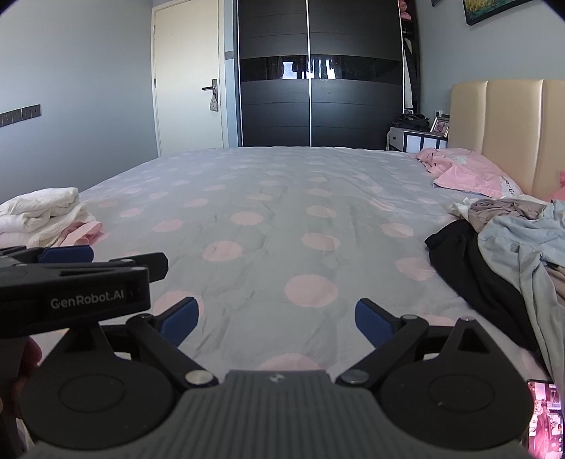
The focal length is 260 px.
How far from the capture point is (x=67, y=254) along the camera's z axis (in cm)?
16.4

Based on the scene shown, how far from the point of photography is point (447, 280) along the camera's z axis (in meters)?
0.35

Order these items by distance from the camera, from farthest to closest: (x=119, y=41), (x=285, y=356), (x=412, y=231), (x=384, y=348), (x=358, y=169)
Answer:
(x=119, y=41) → (x=358, y=169) → (x=412, y=231) → (x=285, y=356) → (x=384, y=348)

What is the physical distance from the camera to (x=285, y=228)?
0.55 metres

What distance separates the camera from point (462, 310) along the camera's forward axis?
0.29 meters

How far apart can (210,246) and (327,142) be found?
2.26 meters

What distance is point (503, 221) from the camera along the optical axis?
394 millimetres

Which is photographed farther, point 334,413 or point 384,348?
point 384,348

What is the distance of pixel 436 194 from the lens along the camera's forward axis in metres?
0.77

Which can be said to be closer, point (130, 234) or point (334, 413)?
point (334, 413)

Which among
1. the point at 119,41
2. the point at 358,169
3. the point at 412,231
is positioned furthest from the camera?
the point at 119,41

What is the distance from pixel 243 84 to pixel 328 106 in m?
0.88

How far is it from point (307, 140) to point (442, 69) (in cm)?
148.4

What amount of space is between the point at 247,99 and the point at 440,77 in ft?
6.02

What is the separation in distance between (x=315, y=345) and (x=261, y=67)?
2.65 m

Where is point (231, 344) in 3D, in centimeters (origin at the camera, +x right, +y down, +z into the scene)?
(-5.3, 11.8, 27.4)

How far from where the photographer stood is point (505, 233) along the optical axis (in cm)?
36.7

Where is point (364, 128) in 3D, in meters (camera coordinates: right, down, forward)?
(0.815, -1.058, 2.305)

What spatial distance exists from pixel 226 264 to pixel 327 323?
198 mm

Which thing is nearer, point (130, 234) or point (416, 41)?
point (130, 234)

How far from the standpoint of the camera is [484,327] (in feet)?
0.85

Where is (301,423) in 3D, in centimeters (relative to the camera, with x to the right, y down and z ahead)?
(0.4, 3.6, 4.2)

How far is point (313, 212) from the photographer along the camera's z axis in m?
0.62
